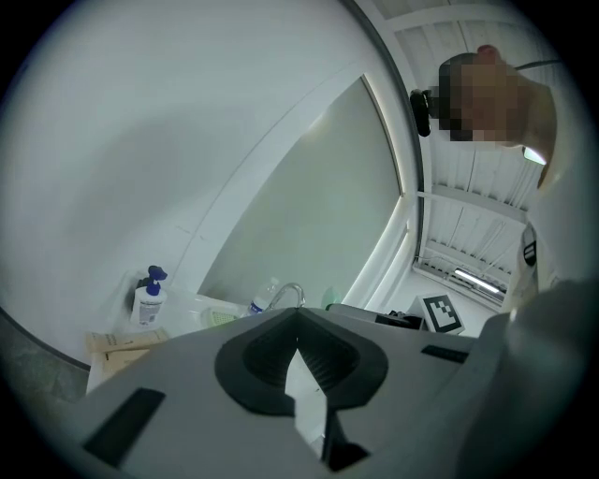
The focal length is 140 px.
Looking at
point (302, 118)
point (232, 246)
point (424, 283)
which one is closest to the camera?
point (302, 118)

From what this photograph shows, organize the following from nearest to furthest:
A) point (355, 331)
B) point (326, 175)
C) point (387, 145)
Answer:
point (355, 331)
point (326, 175)
point (387, 145)

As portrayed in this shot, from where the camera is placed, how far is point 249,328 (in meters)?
0.072

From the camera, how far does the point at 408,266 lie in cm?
277.6

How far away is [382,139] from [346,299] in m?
1.728

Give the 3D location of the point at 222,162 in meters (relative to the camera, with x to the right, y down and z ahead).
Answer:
(-0.210, -0.216, 0.338)

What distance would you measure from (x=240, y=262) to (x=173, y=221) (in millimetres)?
412

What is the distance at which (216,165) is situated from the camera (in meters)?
0.332

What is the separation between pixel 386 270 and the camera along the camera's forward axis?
2.173 meters

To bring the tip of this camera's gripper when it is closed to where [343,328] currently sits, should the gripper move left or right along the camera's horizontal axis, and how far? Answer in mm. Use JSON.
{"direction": "right", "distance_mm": 19}

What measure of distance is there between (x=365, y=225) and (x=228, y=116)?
1.304m

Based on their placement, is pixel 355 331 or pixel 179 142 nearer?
pixel 355 331

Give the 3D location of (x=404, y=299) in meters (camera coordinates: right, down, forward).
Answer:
(2.695, 1.525, 2.906)

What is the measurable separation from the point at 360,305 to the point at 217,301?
1.606 metres

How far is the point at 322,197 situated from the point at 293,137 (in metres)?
0.458

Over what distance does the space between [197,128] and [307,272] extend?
970mm

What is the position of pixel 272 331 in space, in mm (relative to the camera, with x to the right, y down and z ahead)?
(-15, 56, 76)

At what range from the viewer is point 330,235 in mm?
1011

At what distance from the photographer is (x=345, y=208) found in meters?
1.014

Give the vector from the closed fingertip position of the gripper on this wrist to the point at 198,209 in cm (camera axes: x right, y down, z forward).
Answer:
(-28.2, -13.8, 23.1)

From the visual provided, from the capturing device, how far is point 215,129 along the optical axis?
0.966ft

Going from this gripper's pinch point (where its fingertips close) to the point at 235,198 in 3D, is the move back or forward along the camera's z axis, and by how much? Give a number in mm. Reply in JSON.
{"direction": "forward", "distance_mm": 284}

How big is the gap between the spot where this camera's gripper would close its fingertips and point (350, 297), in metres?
1.672

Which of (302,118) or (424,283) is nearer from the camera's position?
(302,118)

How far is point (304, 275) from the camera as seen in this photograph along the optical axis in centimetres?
99.7

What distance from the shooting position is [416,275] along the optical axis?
2995mm

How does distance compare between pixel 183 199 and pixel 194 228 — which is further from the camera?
pixel 194 228
